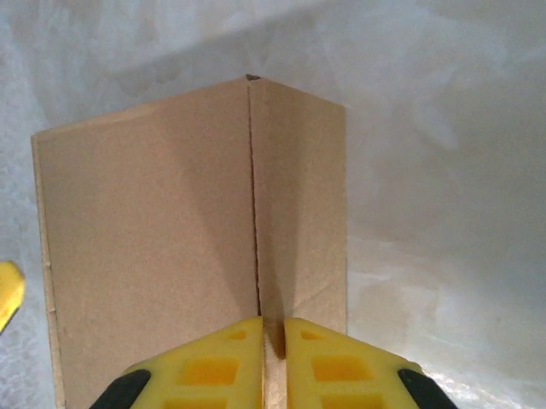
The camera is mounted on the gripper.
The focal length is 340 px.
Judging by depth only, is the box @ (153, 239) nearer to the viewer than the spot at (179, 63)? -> Yes.
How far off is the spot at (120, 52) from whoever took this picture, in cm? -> About 20.5 cm from the camera.
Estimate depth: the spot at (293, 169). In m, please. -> 0.097 m.
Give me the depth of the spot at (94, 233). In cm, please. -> Depth: 14.6 cm.
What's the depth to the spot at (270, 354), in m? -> 0.092 m, roughly.
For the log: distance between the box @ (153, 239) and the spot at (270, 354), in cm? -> Best guess: 5.8 cm.
